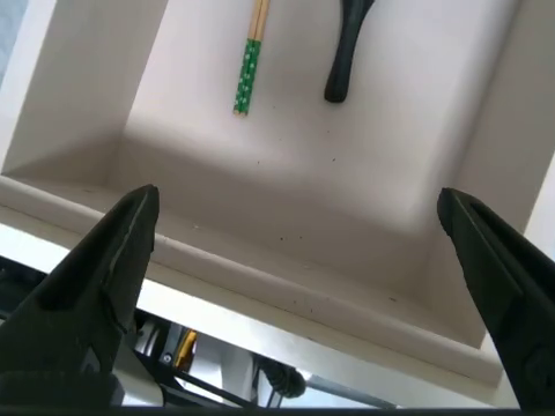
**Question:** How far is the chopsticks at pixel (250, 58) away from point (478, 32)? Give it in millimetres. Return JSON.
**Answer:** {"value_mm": 231}

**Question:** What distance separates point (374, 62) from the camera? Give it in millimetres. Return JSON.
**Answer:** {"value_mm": 388}

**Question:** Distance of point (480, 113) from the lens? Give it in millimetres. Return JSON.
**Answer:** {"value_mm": 381}

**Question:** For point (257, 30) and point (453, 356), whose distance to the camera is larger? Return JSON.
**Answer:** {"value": "point (257, 30)"}

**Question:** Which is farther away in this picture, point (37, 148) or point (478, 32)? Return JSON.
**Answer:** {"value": "point (478, 32)"}

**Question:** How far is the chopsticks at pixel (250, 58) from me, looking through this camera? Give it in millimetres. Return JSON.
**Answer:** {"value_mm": 387}

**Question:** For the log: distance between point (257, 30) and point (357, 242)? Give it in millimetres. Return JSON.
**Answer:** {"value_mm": 241}

